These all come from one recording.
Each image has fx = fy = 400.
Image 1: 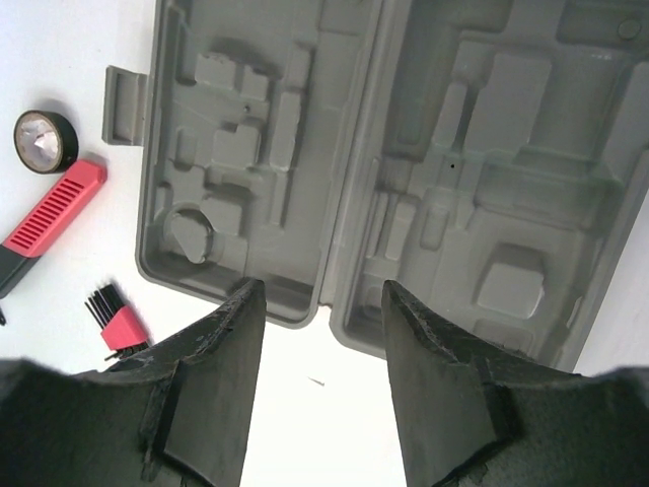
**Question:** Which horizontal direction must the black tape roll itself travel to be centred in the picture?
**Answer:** Right

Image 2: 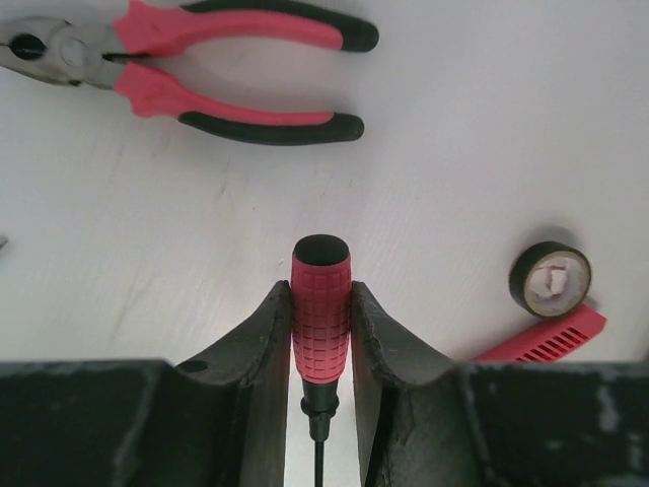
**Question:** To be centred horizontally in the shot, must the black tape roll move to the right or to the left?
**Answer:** Left

